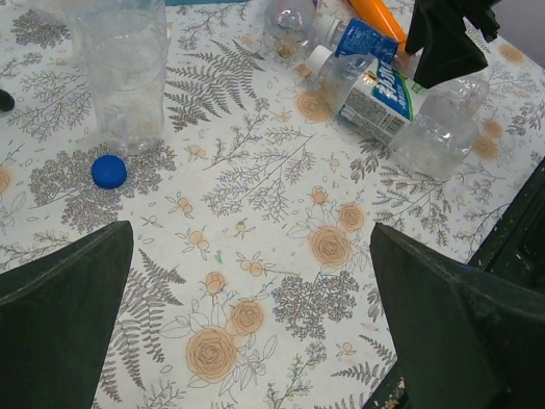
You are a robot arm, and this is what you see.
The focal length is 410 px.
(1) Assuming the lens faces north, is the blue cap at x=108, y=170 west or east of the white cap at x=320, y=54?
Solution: west
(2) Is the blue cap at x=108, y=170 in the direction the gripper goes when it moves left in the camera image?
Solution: yes
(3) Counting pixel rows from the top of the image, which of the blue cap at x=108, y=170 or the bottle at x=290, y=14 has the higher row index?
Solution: the blue cap
